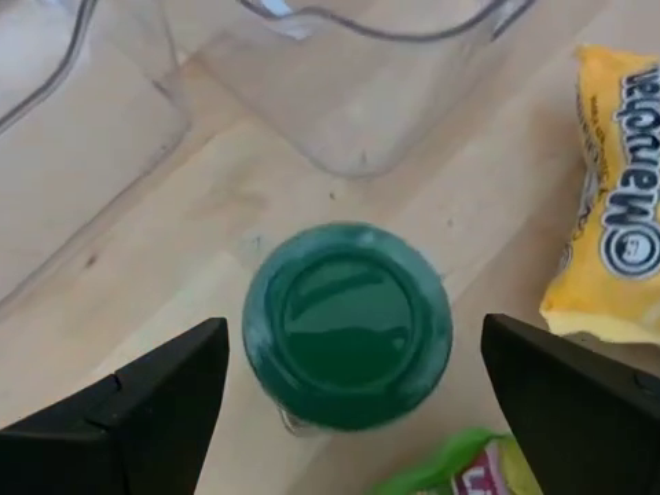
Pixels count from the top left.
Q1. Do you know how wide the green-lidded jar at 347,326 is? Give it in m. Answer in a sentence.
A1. The span of the green-lidded jar at 347,326 from edge to edge is 0.04 metres.

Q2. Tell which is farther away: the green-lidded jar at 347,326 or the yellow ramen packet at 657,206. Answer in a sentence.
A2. Of the green-lidded jar at 347,326 and the yellow ramen packet at 657,206, the more distant from the viewpoint is the yellow ramen packet.

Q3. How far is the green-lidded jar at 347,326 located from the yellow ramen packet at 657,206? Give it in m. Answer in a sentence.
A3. The straight-line distance between the green-lidded jar at 347,326 and the yellow ramen packet at 657,206 is 0.15 metres.

